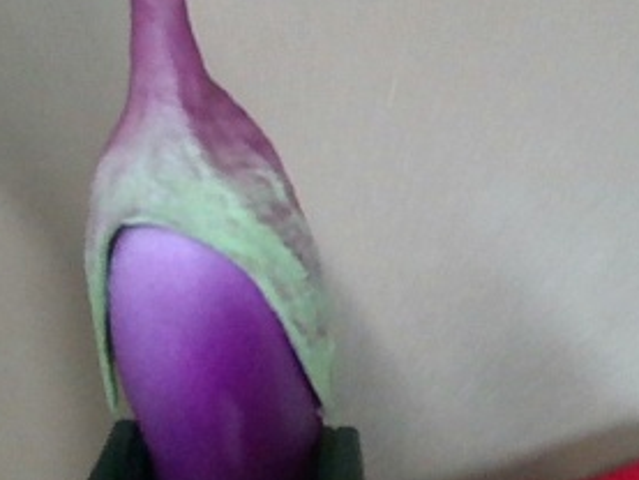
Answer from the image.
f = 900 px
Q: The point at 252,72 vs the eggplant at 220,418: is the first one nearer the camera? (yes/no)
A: No.
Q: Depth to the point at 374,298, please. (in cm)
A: About 26.5cm from the camera.
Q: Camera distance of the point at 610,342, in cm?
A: About 27.4cm from the camera.
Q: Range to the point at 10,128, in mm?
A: Estimated at 245mm.
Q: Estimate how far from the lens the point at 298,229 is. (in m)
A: I'd estimate 0.144m.
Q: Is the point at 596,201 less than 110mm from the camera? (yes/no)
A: No.
